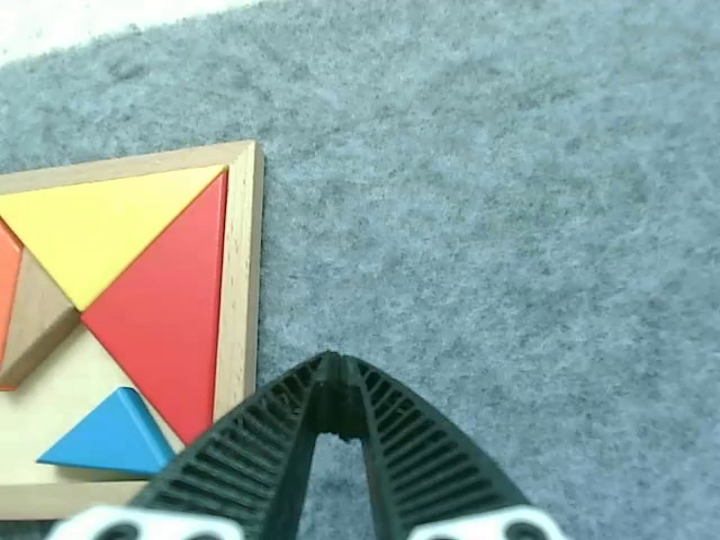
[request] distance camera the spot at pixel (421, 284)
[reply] 0.160 m
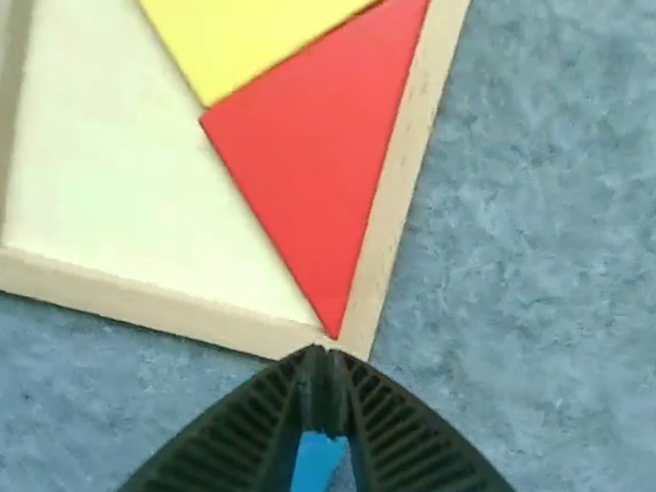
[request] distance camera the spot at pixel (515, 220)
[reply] 0.143 m
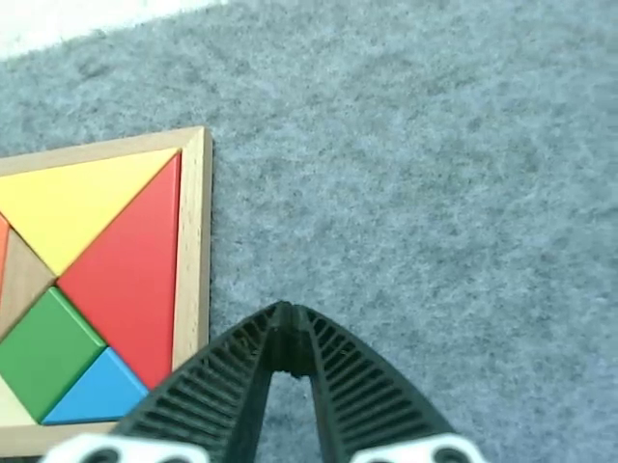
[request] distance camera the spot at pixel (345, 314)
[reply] 0.153 m
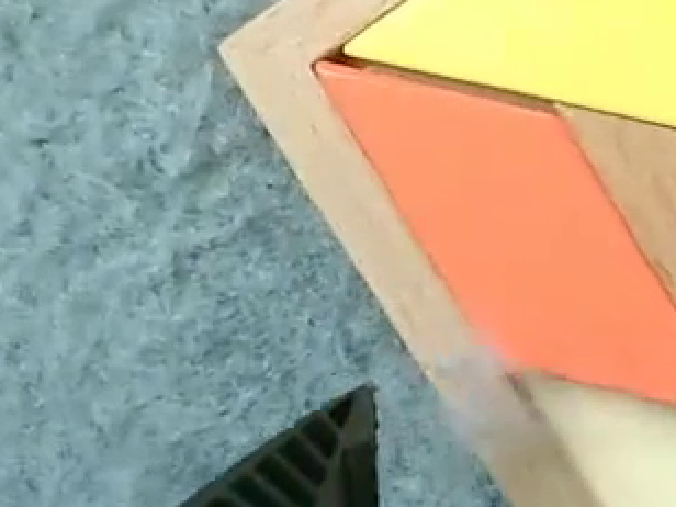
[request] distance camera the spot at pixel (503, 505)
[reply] 0.152 m
